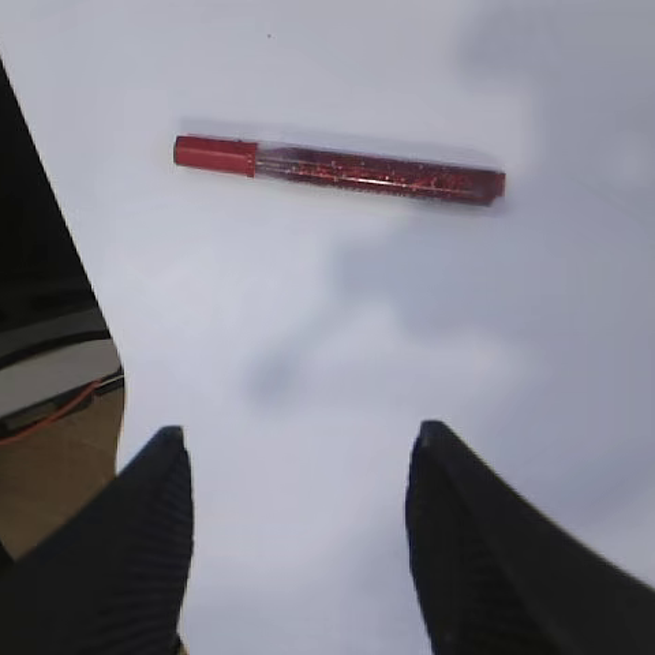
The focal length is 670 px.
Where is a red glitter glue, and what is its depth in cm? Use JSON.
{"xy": [341, 167], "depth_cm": 26.1}
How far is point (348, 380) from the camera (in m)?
0.28
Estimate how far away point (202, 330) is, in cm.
28.6
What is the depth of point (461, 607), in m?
0.09
